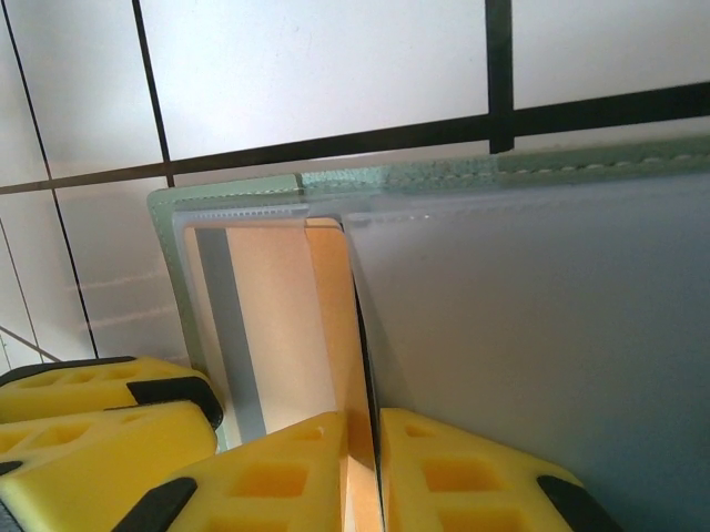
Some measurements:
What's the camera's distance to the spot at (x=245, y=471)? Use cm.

It's roughly 6.9 centimeters from the lens.

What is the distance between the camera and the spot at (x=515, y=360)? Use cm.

I'd estimate 6.9 centimeters.

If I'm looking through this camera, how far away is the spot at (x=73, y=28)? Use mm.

142 millimeters.

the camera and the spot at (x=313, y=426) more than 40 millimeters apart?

yes

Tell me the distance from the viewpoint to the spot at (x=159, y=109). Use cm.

That's 12.3 centimeters.

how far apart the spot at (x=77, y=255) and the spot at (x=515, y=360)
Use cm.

19.5 centimeters

